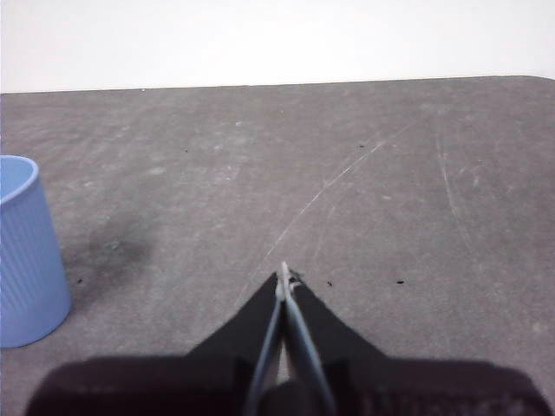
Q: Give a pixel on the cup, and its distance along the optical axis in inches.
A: (26, 251), 9.1 inches
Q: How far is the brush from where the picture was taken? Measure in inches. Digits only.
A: No brush in this image
